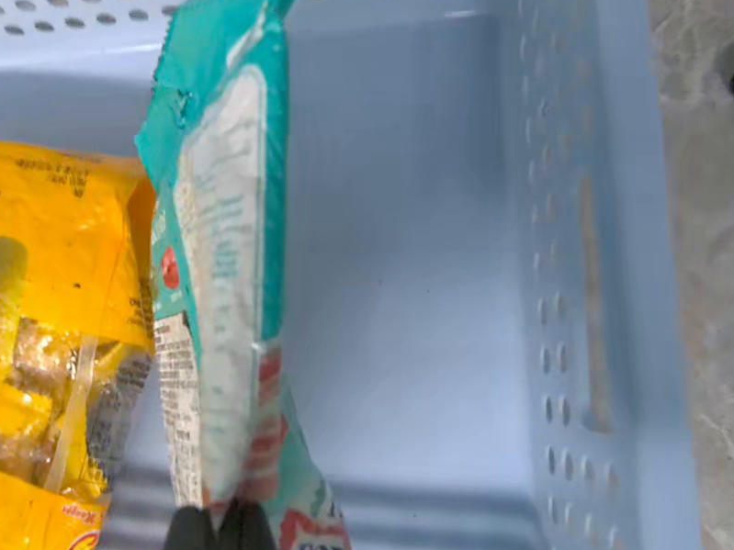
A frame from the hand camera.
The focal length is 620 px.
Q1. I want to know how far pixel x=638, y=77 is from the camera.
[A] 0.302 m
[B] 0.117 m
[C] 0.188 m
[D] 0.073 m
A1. [C] 0.188 m

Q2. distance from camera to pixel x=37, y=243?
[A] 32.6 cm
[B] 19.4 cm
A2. [B] 19.4 cm

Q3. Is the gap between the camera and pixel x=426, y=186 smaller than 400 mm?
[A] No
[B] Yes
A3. [B] Yes

